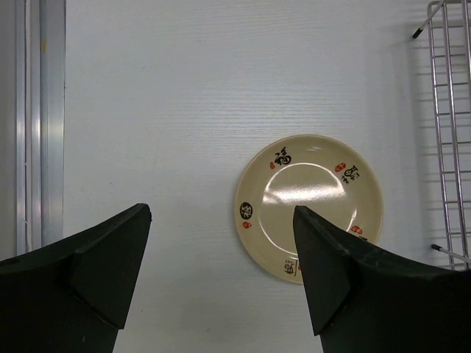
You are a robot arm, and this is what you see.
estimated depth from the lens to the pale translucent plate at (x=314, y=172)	305 millimeters
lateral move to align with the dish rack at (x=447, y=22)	234 millimeters to the right
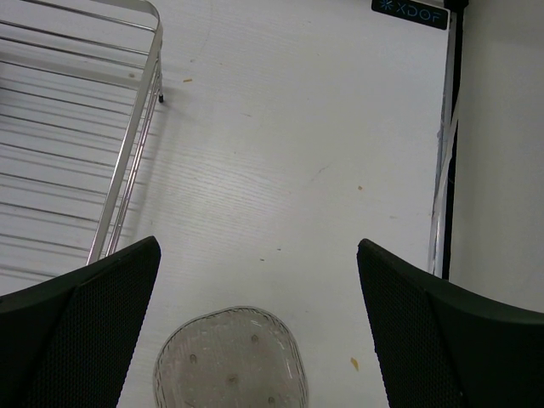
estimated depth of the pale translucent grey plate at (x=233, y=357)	343 millimeters
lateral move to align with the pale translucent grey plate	34 millimeters to the left
